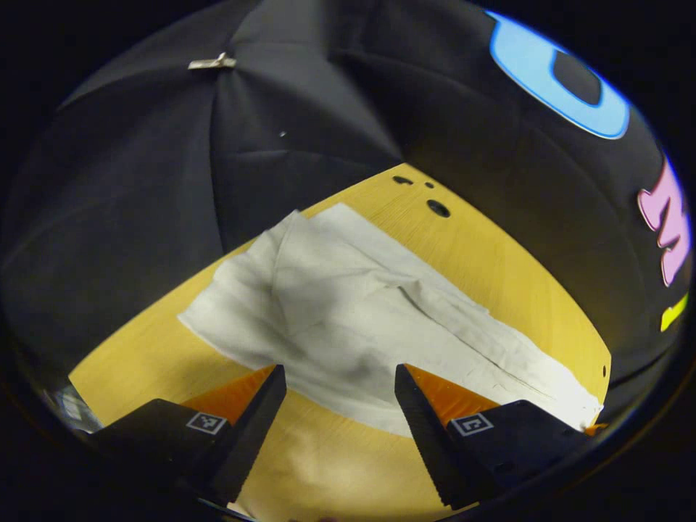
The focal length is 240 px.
Query: how far apart the point at <343, 312> and pixel <272, 413>
(Unit: centimeters) Tell me briefly.
Result: My estimate is 12.5 cm.
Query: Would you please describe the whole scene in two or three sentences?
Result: A crumpled white cloth lies spread across a yellow wooden surface, with a pair of black and orange gripper fingers reaching in from the bottom. Dark fabric surrounds the far sides of the surface, with a small metallic clip-like piece at the upper left. Brightly coloured shapes in blue, pink and yellow, some resembling letters, appear on the dark material at the right.
Query: Now determine: pixel <514, 299> or pixel <272, 413>, which is farther from the camera? Tell me briefly.
Result: Pixel <514, 299> sits farther back.
Query: Tell me the distance from the viewpoint to the point at <343, 312>. (Unit: centimeters) Tell me briefly.
Result: About 21.0 cm.
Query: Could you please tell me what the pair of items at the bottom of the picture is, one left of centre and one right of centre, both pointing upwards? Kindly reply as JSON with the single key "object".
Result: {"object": "gripper fingers"}
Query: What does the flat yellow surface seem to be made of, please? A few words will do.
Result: Wood, with a yellowish finish
Query: How far are pixel <439, 367> and pixel <396, 404> from each other? (Unit: centimeters) Tell me briefly.
Result: roughly 6.2 cm
